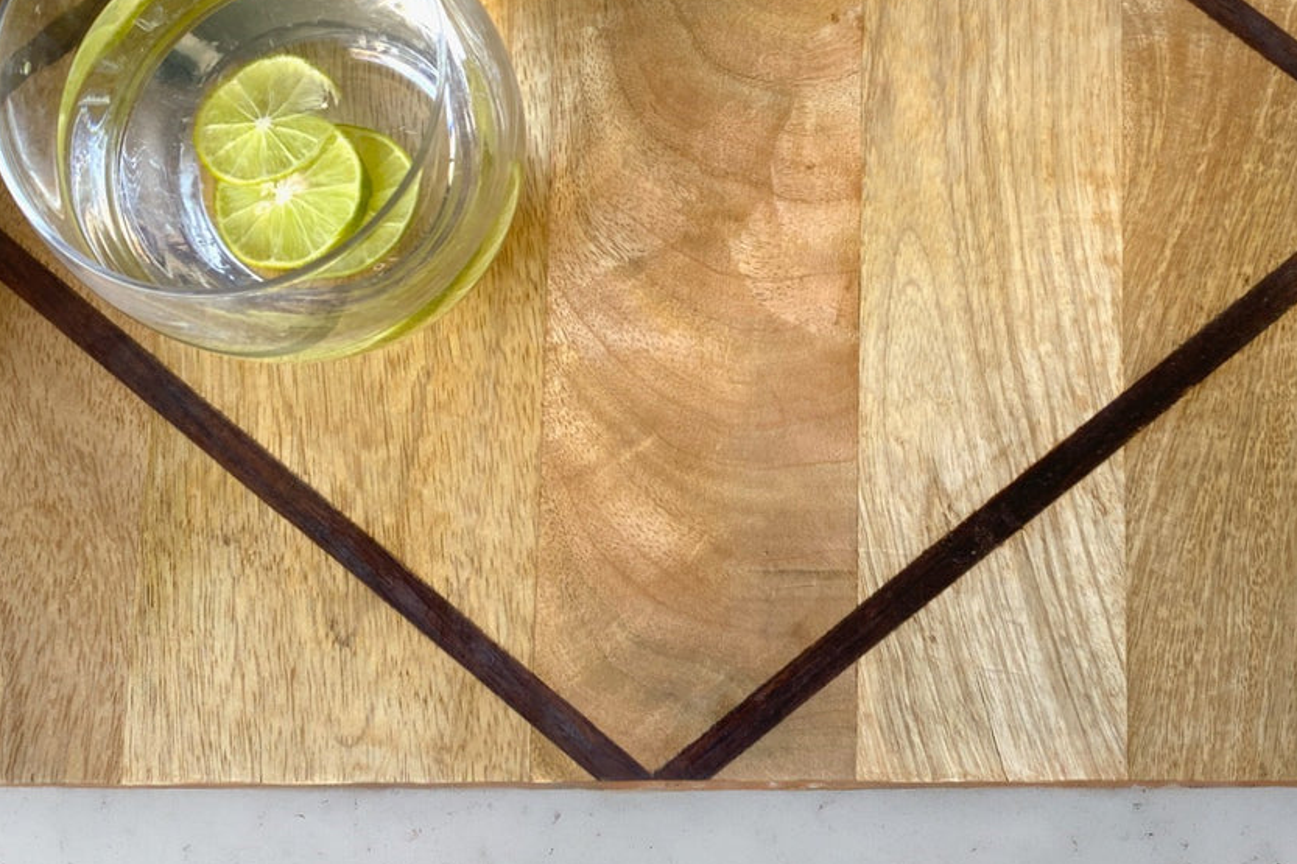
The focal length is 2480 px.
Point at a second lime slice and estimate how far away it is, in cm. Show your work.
Location: (377, 200)
Endpoints: (368, 265), (386, 137)
Size in pixels = sqrt((386 - 368)**2 + (265 - 137)**2) = 129 px
Real size ~ 2.8 cm
Depth = focal length * real size / size in pixels = 2480 * 2.8 / 129 = 53.8 cm
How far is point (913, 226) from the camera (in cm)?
54.3
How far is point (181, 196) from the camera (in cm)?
53.3
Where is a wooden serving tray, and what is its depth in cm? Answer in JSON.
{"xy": [746, 231], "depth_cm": 54.0}
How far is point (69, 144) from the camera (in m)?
0.52
